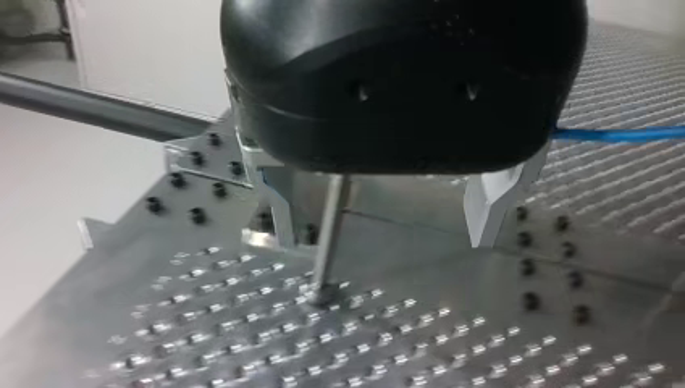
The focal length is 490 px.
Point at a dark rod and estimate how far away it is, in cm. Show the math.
Location: (126, 117)
Edge pixels: (99, 125), (106, 97)
Size in the image = sqrt((106 - 99)**2 + (125 - 97)**2) = 29 px
Physical size ~ 2.7 cm
Depth = focal length * physical size / size in the image = 490 * 2.7 / 29 = 45.6 cm
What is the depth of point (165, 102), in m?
1.728
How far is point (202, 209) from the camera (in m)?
0.315
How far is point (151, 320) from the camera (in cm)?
24.9
